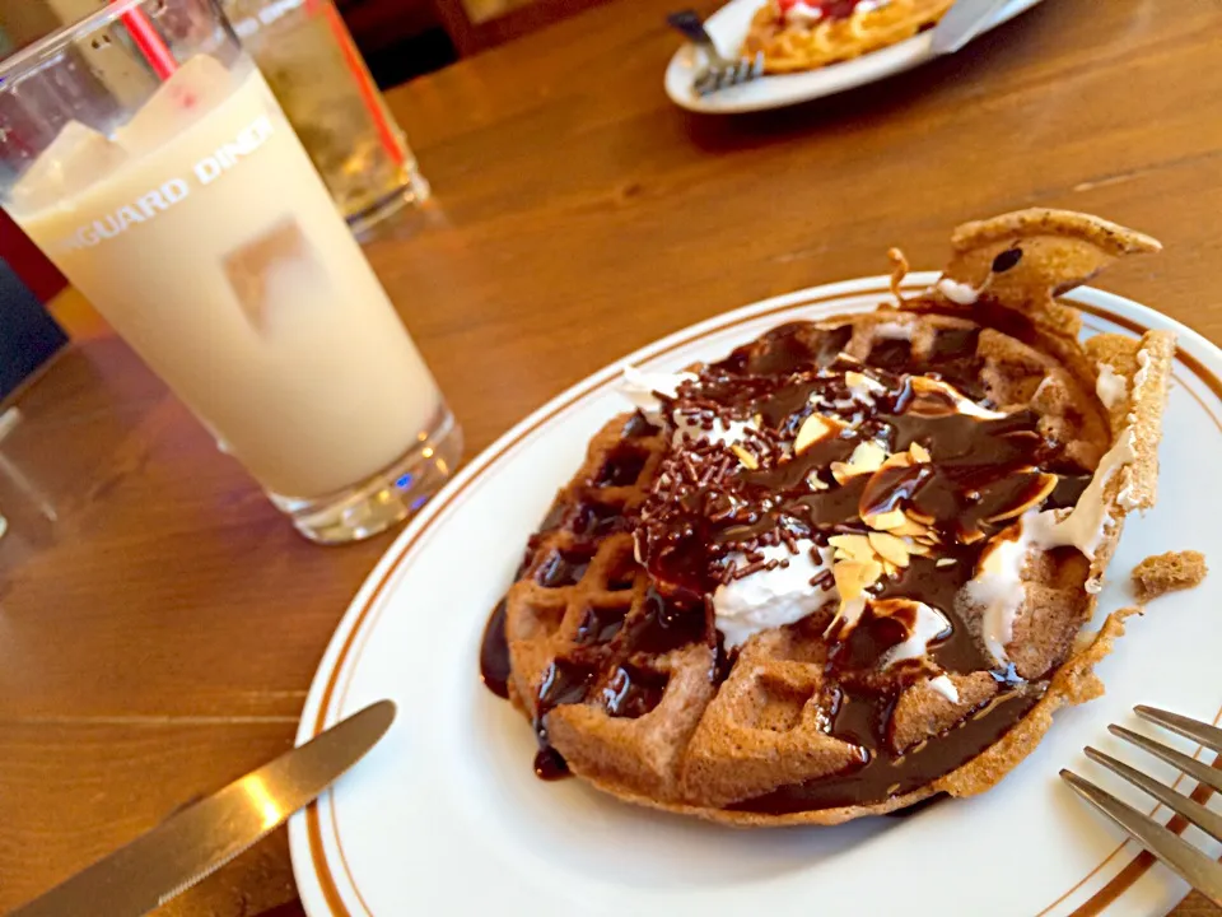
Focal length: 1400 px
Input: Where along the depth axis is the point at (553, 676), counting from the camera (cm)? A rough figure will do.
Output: Roughly 33 centimetres from the viewpoint.
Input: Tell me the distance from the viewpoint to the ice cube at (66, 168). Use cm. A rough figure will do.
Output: It's roughly 35 centimetres from the lens.
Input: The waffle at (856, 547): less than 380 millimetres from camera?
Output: yes
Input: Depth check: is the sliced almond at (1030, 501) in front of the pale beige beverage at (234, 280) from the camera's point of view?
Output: yes
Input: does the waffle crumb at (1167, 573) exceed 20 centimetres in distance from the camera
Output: yes
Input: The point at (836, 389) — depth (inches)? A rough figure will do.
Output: About 13 inches.
